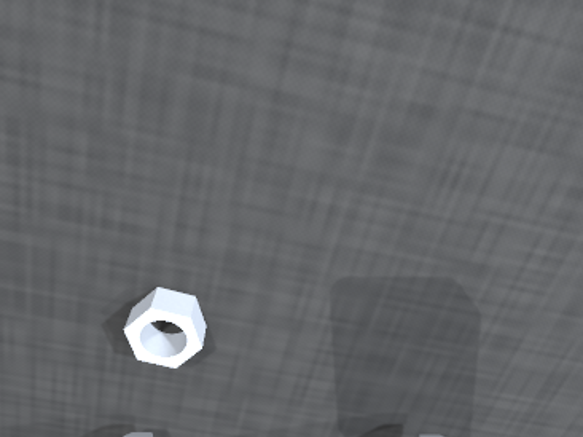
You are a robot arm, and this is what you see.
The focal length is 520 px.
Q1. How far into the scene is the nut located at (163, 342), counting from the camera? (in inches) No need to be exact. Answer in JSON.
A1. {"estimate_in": 5}

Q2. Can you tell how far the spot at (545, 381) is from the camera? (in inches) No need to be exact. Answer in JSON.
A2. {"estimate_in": 5}

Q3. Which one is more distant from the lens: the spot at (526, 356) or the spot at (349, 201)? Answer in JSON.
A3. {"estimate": "spot at (526, 356)"}

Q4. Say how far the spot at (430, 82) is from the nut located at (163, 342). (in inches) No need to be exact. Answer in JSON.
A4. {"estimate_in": 3}

